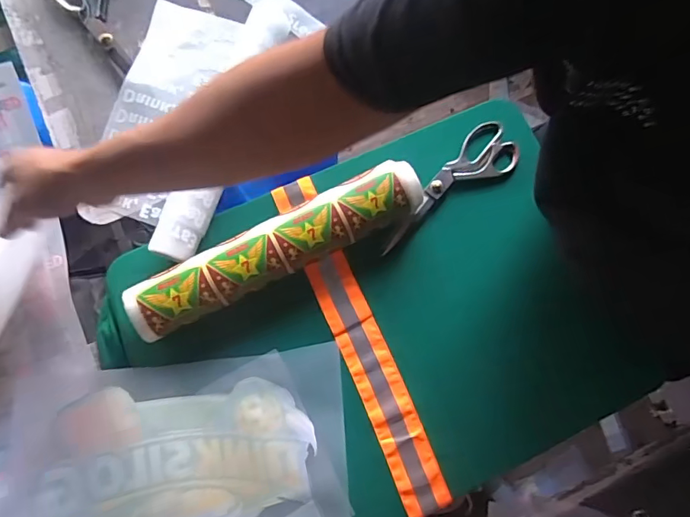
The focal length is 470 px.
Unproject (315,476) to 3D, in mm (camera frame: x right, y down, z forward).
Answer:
(-31, 234, 498)

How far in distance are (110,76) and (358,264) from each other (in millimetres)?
401

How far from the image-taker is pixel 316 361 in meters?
0.53

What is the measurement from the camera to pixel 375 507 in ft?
1.70

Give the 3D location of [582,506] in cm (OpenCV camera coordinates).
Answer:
(26.2, 27.3, 51.3)

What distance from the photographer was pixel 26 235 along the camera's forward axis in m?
0.43

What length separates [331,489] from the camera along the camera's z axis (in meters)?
0.49

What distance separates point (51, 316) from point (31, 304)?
2.6 centimetres

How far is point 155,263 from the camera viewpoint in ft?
1.79

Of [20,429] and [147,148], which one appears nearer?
[147,148]

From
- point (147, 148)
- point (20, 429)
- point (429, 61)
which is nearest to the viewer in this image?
point (429, 61)

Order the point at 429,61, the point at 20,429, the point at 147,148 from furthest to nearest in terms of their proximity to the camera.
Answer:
the point at 20,429, the point at 147,148, the point at 429,61

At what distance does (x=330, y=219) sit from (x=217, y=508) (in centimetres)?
32.7

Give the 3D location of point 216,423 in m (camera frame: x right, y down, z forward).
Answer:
(-0.141, 0.180, 0.509)

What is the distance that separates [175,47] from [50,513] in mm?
539

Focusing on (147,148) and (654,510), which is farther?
(654,510)

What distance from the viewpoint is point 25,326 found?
51.3 centimetres

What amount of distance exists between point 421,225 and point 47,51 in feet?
1.74

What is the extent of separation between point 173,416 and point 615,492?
493mm

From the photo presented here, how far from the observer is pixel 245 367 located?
1.737 ft

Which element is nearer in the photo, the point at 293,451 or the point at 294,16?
the point at 293,451

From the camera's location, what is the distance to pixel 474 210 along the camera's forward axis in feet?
1.92

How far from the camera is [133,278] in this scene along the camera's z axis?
0.54 meters
